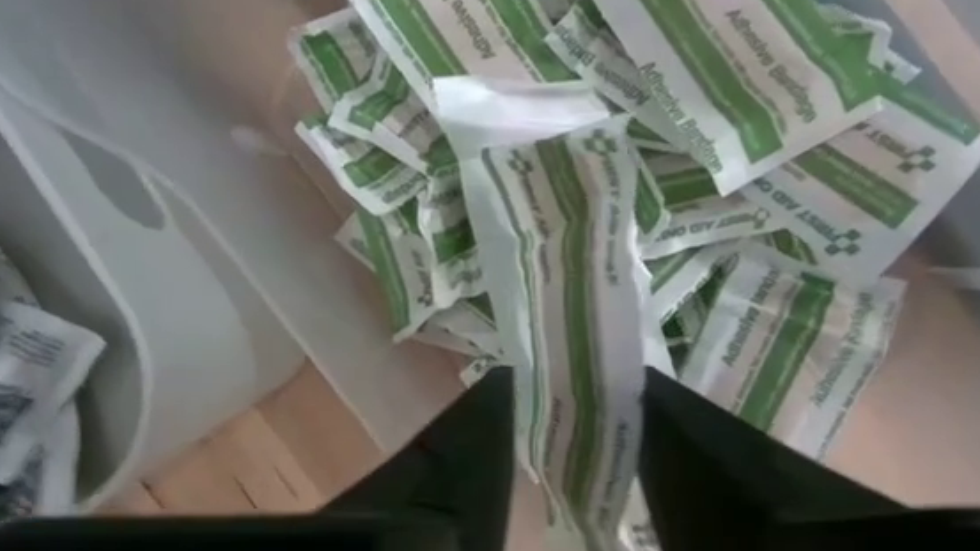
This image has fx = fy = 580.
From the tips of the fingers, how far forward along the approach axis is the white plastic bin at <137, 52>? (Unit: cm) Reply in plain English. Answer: Along where the gripper points, the separation between its tips and the white plastic bin at <137, 52> is 8 centimeters.
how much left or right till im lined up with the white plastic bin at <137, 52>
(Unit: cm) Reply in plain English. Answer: Compared with the fingertips, the white plastic bin at <137, 52> sits off to the side by 12 centimeters to the left.
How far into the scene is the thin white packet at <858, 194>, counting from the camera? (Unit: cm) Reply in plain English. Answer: The thin white packet at <858, 194> has a depth from the camera of 11 centimeters.
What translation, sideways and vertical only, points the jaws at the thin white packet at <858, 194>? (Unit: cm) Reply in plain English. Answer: Relative to where the gripper currently aims, the thin white packet at <858, 194> lies 5 centimeters to the right and 3 centimeters up.
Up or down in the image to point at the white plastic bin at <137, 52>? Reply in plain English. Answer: In the camera picture, the jaws need to travel toward the white plastic bin at <137, 52> by going up.
